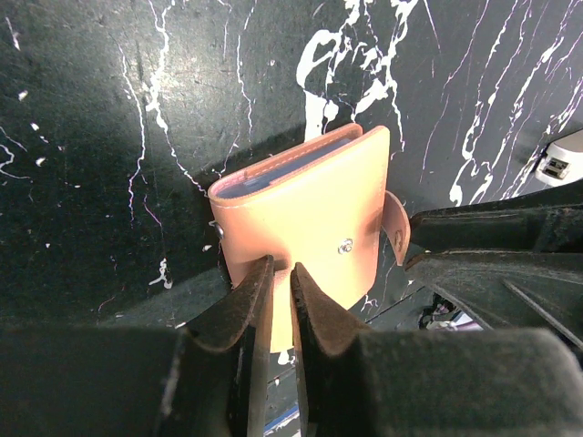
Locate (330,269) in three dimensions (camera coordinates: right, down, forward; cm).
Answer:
(2.2, 2.3, 17.0)

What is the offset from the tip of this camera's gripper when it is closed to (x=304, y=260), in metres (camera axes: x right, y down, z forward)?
(0.010, -0.002, 0.006)

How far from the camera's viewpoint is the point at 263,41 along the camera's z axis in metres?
0.110

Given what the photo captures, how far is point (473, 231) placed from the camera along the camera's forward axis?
15.9cm

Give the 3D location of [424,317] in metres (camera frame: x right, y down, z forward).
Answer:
(0.151, 0.104, 0.383)

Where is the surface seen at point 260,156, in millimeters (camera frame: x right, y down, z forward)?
(-9, -24, 133)

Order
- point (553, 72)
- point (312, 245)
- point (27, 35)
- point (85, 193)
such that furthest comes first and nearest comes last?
point (553, 72) → point (312, 245) → point (85, 193) → point (27, 35)

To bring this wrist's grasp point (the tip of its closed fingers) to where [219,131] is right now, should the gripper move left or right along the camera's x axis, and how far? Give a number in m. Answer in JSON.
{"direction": "left", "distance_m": 0.020}

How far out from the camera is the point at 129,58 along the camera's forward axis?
91 mm

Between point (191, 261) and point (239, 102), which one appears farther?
point (191, 261)

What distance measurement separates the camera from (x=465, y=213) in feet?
0.514

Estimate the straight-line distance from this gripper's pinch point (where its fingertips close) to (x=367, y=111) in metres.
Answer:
0.077

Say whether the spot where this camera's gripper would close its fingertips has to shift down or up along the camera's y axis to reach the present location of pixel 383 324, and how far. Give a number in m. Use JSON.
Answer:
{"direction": "down", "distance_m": 0.076}

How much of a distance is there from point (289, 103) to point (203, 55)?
3.7 centimetres

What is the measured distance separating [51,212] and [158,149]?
35 mm

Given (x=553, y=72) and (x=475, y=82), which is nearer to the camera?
(x=475, y=82)

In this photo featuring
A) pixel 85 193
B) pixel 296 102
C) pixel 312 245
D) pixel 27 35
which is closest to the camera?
pixel 27 35

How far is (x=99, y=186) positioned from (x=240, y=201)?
0.042 m

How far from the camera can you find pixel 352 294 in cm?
19.8

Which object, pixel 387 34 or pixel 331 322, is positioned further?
pixel 387 34

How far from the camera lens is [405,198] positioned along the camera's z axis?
0.717 ft

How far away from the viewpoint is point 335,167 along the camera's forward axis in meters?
0.134

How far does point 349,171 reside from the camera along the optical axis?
140mm

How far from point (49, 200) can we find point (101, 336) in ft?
0.267

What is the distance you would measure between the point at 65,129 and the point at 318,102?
0.281 feet

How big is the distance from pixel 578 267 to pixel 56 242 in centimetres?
17.3

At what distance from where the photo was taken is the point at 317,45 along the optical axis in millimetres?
122
